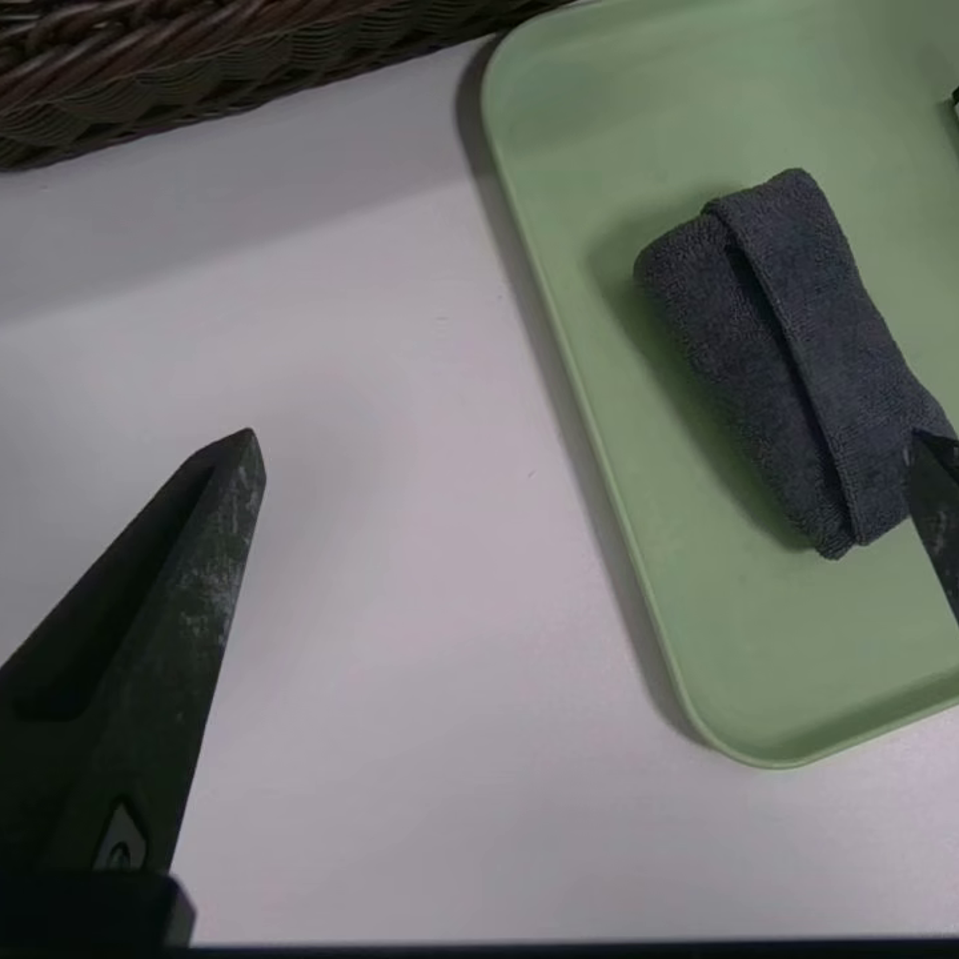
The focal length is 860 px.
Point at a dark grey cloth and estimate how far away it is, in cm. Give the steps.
Location: (750, 277)
Edges: (726, 413), (879, 315)
Size in pixels = sqrt((879 - 726)^2 + (413 - 315)^2) = 182 px
Real size ≈ 5.7 cm
Depth = focal length * real size / size in pixels = 860 * 5.7 / 182 = 26.9 cm
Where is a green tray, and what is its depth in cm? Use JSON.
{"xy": [655, 97], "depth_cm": 31.0}
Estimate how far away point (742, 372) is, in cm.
26.8
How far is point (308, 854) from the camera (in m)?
0.274
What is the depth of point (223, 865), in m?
0.272
